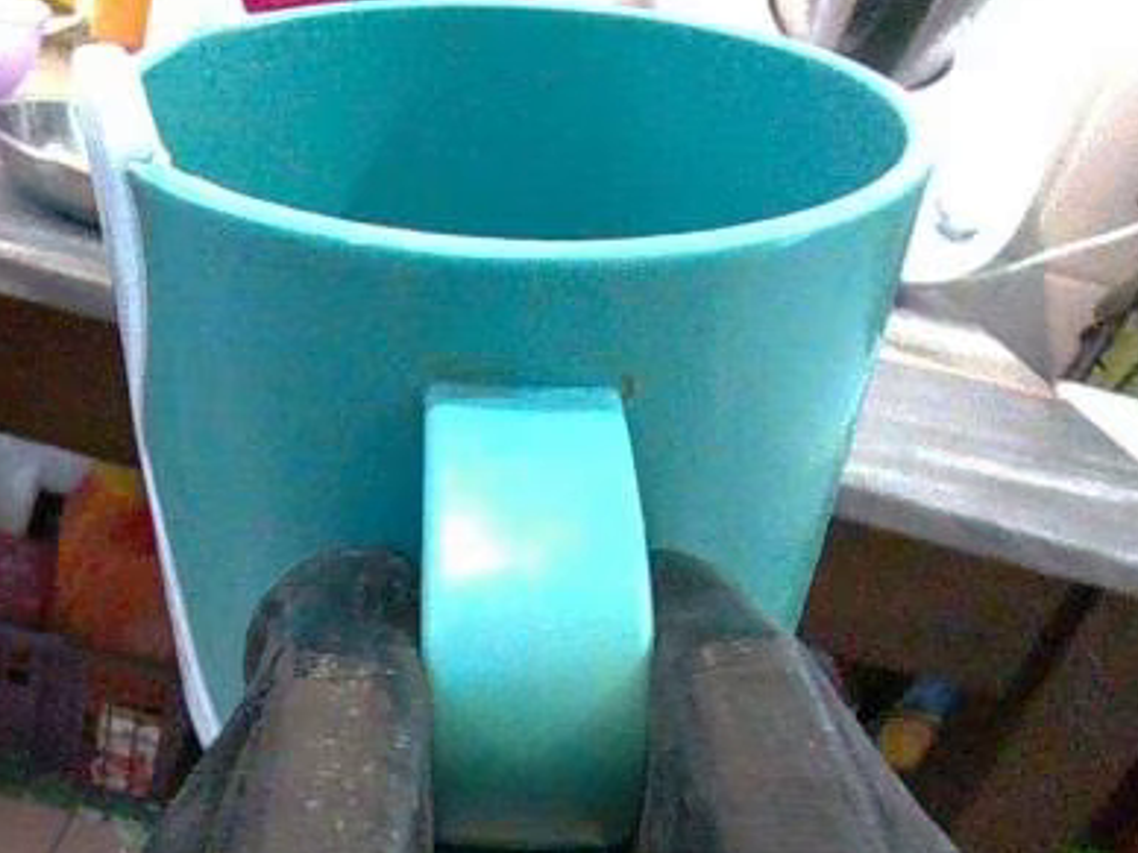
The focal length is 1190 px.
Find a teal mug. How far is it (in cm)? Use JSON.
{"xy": [503, 291], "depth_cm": 8.0}
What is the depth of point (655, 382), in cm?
8.6
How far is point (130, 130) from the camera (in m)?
0.096
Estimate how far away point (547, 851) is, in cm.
8.2
